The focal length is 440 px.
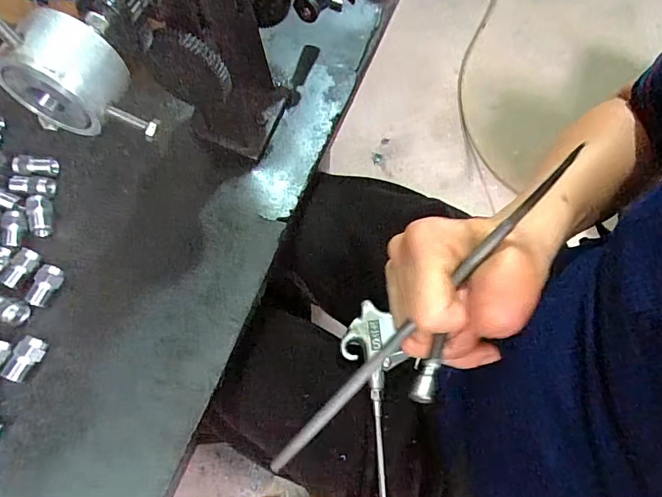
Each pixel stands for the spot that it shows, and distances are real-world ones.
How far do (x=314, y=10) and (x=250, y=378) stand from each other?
328 millimetres

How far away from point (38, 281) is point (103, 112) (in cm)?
16.9

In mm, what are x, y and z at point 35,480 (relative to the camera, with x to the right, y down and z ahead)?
(-184, 144, 275)

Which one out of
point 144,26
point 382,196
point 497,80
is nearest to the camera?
point 144,26

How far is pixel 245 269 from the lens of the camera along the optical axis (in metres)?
0.34

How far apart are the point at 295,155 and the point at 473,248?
217 mm

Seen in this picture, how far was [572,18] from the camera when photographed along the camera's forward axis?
1.55m

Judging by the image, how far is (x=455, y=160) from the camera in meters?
1.11

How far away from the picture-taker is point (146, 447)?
28.9cm

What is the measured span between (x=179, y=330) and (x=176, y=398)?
0.05 metres

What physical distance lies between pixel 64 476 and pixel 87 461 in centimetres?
1.4

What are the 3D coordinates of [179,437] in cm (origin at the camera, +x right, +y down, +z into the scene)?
(-10.0, 12.5, 29.2)

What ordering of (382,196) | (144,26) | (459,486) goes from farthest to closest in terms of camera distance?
(382,196) → (459,486) → (144,26)

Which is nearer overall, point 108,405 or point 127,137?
point 108,405

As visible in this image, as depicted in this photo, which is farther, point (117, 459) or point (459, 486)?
point (459, 486)

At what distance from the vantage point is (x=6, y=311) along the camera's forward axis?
30.1 cm

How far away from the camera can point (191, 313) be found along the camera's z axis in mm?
323

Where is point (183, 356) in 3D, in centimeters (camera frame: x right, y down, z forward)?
(-10.4, 7.6, 31.1)

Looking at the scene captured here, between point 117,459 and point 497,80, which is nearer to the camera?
point 117,459

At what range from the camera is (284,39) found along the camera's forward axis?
434 mm

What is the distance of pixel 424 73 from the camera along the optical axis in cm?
127.4

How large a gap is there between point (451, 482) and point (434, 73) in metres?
1.19

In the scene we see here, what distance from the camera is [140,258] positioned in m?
0.34
